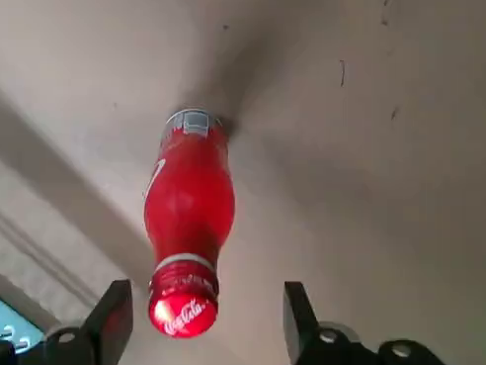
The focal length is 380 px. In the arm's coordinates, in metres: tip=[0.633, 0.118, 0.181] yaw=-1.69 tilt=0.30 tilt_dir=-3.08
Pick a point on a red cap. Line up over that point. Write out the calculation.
Red cap: pixel (183, 313)
Spot straight below the gripper: (209, 294)
Offset right in the image ≈ -0.011 m
Offset up in the image ≈ 0.000 m
Image right, in the arm's axes = (cos(yaw), sin(yaw)) = (cos(-1.69), sin(-1.69)) = (-0.119, -0.993)
Image up, in the arm's axes = (-sin(yaw), cos(yaw)) = (0.993, -0.119)
Move = offset right · image right + offset up · image up = -0.011 · (-0.119, -0.993) + 0.000 · (0.993, -0.119) = (0.001, 0.011) m
Goal = tip + move = (0.633, 0.118) + (0.001, 0.011) = (0.634, 0.129) m
Length of the move = √(0.001² + 0.011²) = 0.011 m
Lined up to begin with (within 0.02 m)? 0.011 < 0.02, so yes
